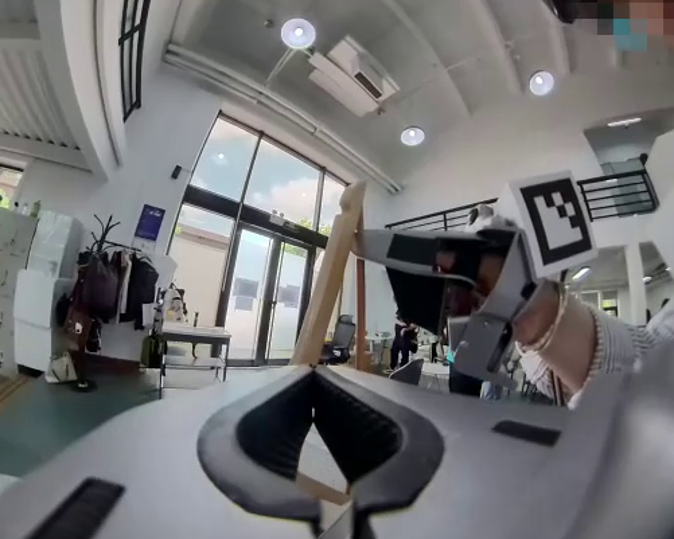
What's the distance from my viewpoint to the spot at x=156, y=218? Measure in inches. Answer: Approximately 79.8 in
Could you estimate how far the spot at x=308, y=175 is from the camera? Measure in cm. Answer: Approximately 436.0 cm
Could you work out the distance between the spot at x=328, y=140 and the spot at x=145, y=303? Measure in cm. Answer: Approximately 452.4 cm
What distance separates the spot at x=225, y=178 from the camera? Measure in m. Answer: Approximately 2.980 m
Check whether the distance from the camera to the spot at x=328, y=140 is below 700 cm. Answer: Yep
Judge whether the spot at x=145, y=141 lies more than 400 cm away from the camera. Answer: Nope
